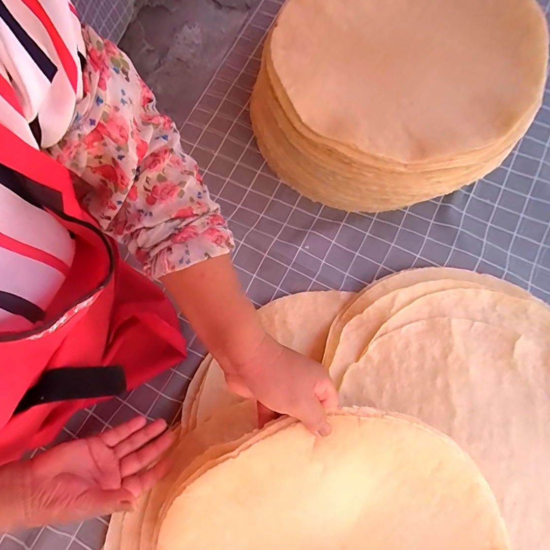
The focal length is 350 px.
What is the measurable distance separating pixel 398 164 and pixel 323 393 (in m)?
0.302

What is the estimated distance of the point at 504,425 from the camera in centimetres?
45.9

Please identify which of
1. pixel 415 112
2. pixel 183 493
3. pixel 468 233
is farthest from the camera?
pixel 468 233

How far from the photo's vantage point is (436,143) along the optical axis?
485 mm

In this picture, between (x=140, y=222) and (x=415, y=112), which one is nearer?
(x=140, y=222)

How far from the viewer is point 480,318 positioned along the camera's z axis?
519 mm

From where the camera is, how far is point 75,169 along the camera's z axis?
0.824ft

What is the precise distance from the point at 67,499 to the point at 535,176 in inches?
30.89

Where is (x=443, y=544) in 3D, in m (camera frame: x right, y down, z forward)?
(0.174, 0.284, 0.376)

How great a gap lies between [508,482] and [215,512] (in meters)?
0.341

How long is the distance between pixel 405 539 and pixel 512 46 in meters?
0.661

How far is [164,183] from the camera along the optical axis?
0.298 metres

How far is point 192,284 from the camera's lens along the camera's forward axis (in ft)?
0.994

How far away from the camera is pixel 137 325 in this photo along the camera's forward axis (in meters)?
0.450

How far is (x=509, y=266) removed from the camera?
1.864ft

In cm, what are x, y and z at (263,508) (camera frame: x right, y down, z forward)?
(-1.4, 23.7, 34.4)

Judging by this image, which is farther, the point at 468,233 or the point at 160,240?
the point at 468,233

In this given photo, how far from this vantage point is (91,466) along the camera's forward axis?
1.149 feet

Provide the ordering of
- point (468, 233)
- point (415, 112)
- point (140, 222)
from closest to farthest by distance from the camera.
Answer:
1. point (140, 222)
2. point (415, 112)
3. point (468, 233)

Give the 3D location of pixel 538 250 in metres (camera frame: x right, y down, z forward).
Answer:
(0.390, -0.034, 0.584)

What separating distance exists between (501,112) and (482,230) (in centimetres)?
16.4

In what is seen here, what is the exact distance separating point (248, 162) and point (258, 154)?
0.072 feet

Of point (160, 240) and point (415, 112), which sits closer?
point (160, 240)
